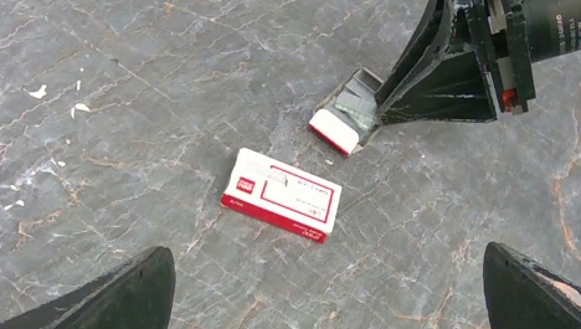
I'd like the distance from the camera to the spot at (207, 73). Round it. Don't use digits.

Fifteen inches.

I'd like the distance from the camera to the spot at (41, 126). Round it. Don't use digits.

Thirteen inches.

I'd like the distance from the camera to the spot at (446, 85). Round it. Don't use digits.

Thirteen inches.

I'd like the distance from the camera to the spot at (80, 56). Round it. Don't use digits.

Fourteen inches.

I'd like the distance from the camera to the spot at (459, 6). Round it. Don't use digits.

Eleven inches.

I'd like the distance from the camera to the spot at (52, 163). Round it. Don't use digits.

Twelve inches.

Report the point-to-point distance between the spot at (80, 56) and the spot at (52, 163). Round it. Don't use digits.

Three inches.

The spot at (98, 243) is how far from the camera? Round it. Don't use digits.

Eleven inches.

